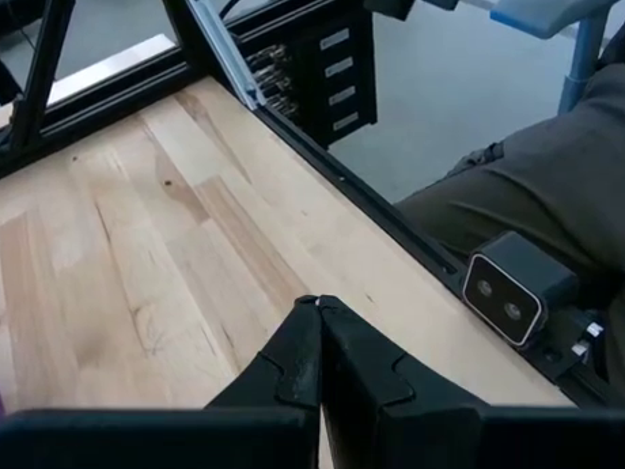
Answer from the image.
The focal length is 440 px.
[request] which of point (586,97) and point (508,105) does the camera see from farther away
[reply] point (508,105)
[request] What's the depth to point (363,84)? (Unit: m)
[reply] 0.654
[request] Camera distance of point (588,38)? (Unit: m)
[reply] 0.784
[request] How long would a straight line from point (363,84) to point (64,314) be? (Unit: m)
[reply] 0.509
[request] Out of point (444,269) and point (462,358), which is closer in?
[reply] point (462,358)
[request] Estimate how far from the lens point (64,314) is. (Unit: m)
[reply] 0.319
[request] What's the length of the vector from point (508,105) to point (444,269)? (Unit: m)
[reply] 1.572
